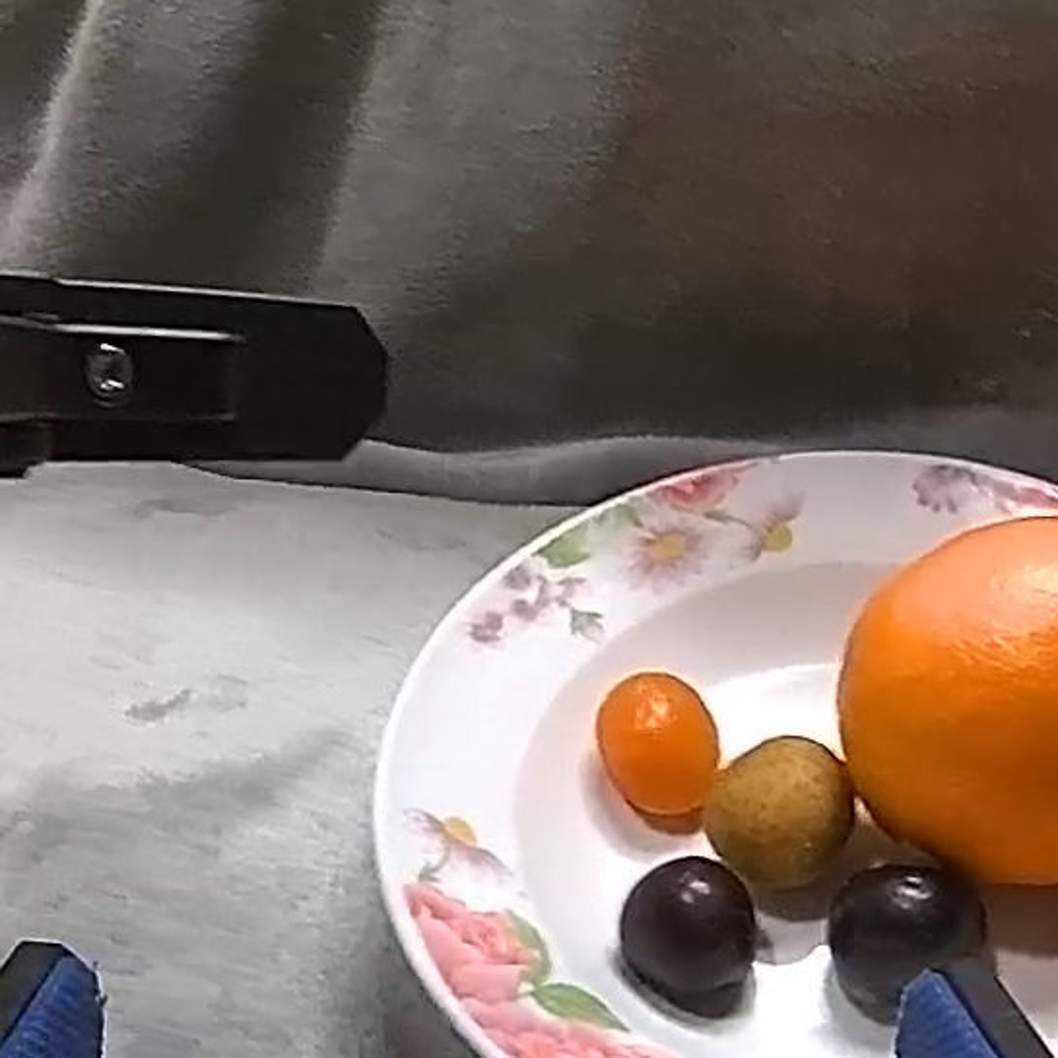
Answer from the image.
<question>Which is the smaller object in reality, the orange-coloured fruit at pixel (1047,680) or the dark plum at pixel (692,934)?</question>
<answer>The dark plum</answer>
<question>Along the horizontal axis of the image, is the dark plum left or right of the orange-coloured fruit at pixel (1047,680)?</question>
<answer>Left</answer>
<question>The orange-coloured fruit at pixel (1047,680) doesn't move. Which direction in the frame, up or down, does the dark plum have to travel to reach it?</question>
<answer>Up</answer>
